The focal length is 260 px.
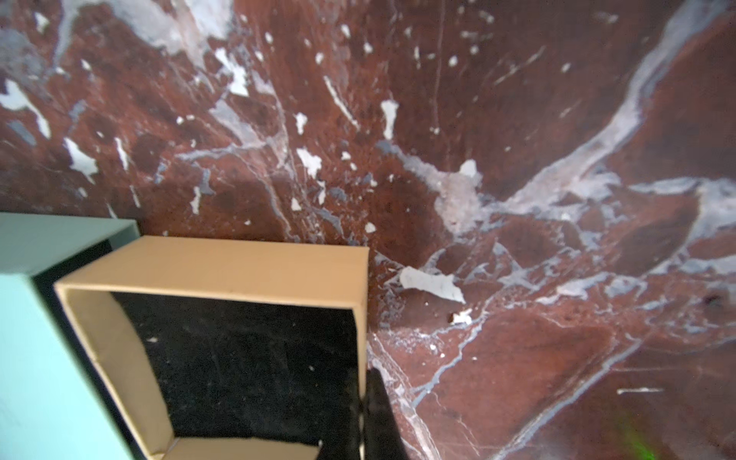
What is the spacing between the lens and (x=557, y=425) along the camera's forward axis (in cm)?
12.6

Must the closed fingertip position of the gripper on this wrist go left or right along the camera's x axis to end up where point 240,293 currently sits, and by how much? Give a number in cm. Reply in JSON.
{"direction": "left", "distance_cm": 3.3}

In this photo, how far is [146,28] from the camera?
7.4 cm

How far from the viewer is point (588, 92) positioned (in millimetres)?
72

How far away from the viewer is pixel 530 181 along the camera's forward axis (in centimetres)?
8.2

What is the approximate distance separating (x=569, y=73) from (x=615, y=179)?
35 millimetres

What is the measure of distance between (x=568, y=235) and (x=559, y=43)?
0.180 feet

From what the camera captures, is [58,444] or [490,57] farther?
[58,444]

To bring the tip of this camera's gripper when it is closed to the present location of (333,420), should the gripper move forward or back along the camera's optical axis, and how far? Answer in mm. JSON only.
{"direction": "back", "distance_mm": 26}

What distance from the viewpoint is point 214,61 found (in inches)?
3.00

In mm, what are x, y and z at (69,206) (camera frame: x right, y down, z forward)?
(-112, -9, 99)

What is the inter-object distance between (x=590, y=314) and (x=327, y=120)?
0.118m

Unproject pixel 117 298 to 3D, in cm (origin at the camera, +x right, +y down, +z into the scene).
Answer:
(-8.1, 2.1, 8.6)

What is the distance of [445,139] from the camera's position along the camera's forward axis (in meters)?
0.079

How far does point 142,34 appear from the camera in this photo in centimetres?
7.5

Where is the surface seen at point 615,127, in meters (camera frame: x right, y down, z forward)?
(0.074, -0.028, 0.074)

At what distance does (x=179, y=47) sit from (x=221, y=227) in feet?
0.176

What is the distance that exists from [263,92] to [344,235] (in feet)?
0.163

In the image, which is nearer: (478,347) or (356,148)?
(356,148)

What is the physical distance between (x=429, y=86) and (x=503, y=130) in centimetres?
2.5

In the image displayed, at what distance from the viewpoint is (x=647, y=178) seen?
79 millimetres

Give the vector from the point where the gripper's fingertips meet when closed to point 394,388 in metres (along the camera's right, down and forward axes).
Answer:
(0.016, 0.020, 0.029)

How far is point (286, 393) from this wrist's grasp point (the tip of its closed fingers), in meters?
0.032

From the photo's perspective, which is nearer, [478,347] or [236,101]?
[236,101]

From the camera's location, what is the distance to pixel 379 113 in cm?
7.8
